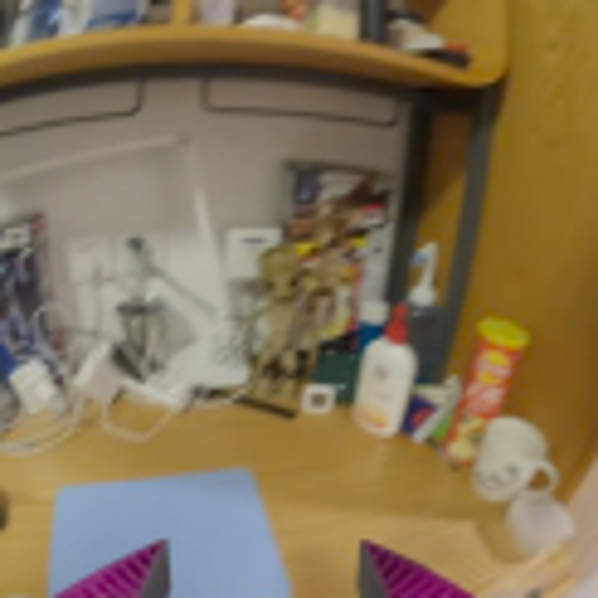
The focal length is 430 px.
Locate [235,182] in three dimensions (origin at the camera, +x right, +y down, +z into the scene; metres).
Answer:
(-0.106, -0.208, 0.725)

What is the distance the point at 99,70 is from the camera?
466 mm

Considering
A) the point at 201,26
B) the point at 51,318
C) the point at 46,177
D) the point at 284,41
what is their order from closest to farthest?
1. the point at 201,26
2. the point at 284,41
3. the point at 46,177
4. the point at 51,318

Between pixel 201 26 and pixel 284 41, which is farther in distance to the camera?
pixel 284 41

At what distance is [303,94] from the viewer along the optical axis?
0.690m

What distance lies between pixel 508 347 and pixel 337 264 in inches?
13.73

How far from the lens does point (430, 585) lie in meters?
0.103

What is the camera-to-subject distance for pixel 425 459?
583mm

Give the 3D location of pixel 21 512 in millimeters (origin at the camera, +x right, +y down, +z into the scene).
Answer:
(-357, 260, 409)

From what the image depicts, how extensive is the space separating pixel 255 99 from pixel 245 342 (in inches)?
17.18

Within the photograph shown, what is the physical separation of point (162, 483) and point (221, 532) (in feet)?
0.371

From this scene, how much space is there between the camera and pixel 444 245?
73.0cm

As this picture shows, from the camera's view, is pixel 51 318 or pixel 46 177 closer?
pixel 46 177

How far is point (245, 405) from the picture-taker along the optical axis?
677mm

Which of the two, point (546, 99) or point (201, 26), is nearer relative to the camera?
point (201, 26)

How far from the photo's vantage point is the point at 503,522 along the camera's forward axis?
18.47 inches

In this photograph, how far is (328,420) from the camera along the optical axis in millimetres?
656

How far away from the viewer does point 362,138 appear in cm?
75.9

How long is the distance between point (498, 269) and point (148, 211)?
57.7cm

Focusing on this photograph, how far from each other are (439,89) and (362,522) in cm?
64.1

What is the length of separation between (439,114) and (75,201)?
65.9 centimetres

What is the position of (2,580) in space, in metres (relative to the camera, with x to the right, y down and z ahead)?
(-0.335, 0.303, 0.310)

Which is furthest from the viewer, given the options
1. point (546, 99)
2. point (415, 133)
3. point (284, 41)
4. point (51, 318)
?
point (415, 133)
